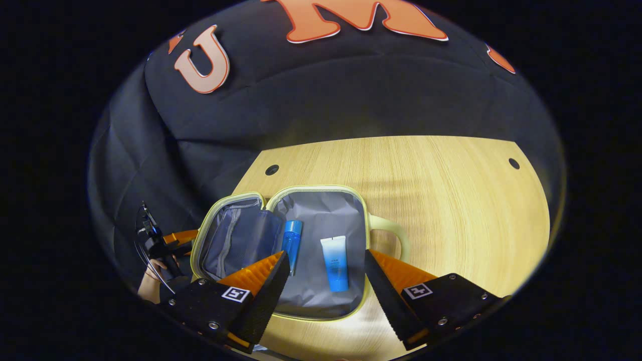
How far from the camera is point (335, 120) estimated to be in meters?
0.45

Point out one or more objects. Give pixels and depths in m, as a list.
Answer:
- tube (334, 263): 0.249 m
- soft pale-yellow suitcase (310, 260): 0.284 m

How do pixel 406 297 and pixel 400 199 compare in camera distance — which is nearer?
pixel 406 297

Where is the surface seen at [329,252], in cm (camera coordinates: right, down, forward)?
(1.5, 13.7, 26.7)

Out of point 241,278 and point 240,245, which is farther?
point 240,245

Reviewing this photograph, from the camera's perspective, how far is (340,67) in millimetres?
281

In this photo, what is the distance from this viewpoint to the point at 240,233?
35.6 cm

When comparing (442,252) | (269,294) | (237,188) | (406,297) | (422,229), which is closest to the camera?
(406,297)

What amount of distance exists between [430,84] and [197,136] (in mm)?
889

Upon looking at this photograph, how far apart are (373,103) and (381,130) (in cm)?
11.6

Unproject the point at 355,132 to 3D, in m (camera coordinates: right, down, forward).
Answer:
(0.111, -0.197, 0.492)

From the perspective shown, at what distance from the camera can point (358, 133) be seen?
492 millimetres

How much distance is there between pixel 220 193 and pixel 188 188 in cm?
18.8

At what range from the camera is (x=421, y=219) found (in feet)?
0.95

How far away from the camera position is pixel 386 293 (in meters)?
0.08

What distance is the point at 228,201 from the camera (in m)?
0.42

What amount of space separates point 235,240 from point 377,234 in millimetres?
336

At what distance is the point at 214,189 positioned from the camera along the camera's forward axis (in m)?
0.70
